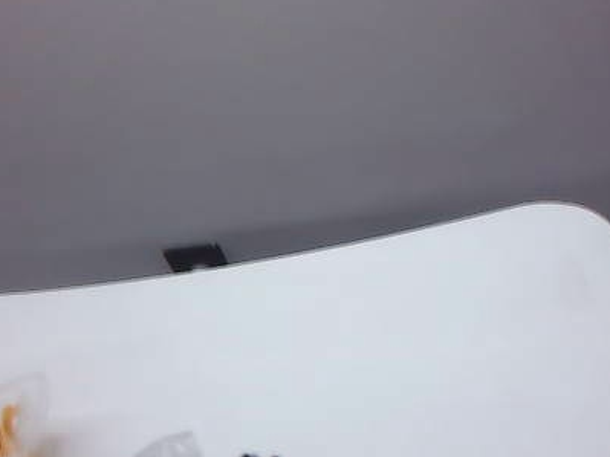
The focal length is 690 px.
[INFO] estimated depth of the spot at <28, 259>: 41.0 in
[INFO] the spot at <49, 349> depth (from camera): 20.3 in
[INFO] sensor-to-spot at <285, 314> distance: 18.8 in
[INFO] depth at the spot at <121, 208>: 36.9 in
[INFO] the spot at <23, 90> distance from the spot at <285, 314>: 19.9 in
